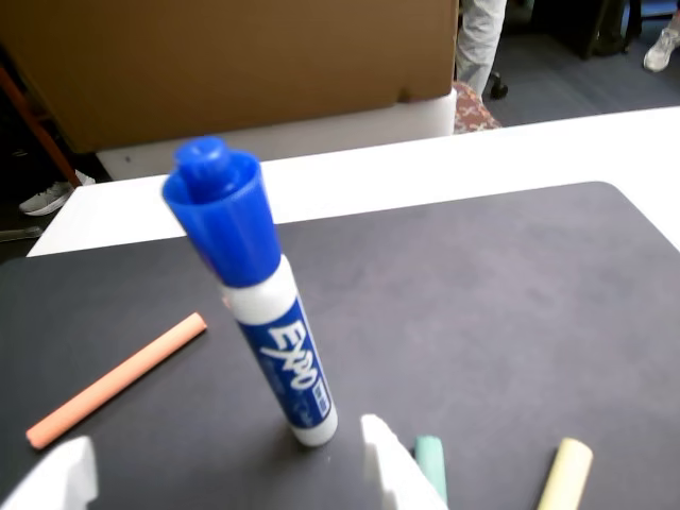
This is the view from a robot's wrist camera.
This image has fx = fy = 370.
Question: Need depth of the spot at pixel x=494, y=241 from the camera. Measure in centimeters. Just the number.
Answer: 20.5

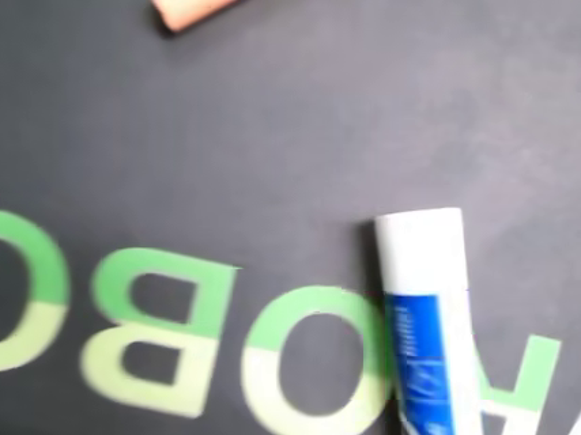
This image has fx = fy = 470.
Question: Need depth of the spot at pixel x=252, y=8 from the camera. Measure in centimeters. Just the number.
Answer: 11.9

